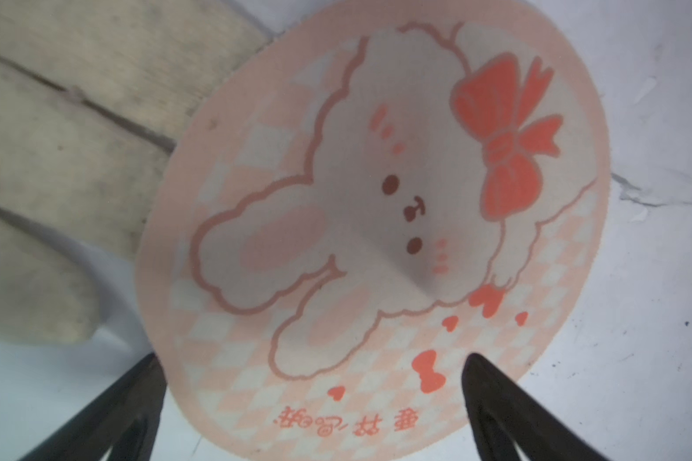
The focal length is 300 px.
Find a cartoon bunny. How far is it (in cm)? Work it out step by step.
Pixel: (410, 212)
Edge pixels: (270, 360), (532, 54)
Apparent span = sqrt((532 - 270)^2 + (360 - 54)^2) = 403 px
True span ≈ 12.3 cm
Depth = focal length * true span / apparent span = 300 * 12.3 / 403 = 9.2 cm
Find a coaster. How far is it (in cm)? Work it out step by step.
Pixel: (375, 225)
Edge pixels: (176, 400), (575, 53)
Apparent span = sqrt((575 - 176)^2 + (400 - 53)^2) = 529 px
True span ≈ 16.5 cm
Depth = focal length * true span / apparent span = 300 * 16.5 / 529 = 9.4 cm
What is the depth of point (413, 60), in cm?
8.0
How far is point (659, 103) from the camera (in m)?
0.112
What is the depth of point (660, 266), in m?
0.149
